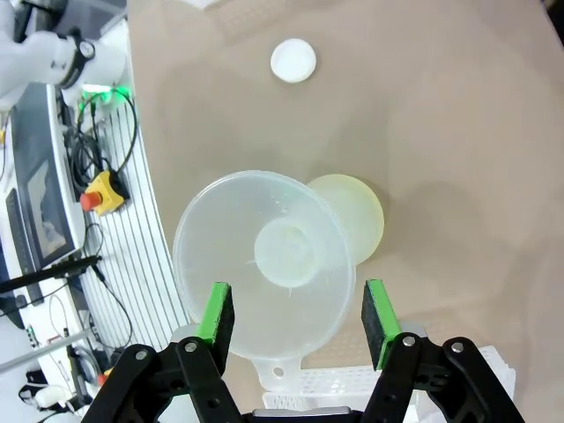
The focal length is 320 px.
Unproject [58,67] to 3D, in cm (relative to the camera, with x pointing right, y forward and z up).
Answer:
(-45.7, 47.7, 30.2)

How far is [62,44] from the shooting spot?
461mm

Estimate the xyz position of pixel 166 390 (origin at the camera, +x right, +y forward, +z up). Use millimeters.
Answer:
(-40, 92, -59)

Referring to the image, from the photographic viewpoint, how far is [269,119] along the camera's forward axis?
37.6cm

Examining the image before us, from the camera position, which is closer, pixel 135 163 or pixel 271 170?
pixel 271 170

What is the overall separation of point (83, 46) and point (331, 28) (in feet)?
1.751

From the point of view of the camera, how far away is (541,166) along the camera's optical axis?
267 millimetres

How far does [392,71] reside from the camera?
31.5 centimetres

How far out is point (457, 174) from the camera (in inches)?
12.03

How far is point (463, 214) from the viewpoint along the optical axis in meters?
0.309

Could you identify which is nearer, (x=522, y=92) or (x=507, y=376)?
(x=507, y=376)

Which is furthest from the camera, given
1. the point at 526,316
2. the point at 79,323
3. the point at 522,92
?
the point at 79,323

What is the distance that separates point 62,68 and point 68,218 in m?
0.378

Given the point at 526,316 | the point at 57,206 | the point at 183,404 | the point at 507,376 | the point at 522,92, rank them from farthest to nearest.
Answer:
1. the point at 57,206
2. the point at 183,404
3. the point at 526,316
4. the point at 522,92
5. the point at 507,376

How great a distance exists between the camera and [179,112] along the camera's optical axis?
0.424 metres

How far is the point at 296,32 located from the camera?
0.347 m

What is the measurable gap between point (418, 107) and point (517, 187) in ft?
0.466

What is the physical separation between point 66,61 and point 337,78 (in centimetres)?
54.7

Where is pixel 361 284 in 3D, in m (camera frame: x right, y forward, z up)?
(0.090, 0.360, -0.078)

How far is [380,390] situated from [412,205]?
28.3 cm

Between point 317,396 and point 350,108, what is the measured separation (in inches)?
12.90

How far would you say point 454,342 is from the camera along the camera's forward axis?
0.301 feet

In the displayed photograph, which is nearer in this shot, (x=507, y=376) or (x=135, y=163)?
(x=507, y=376)
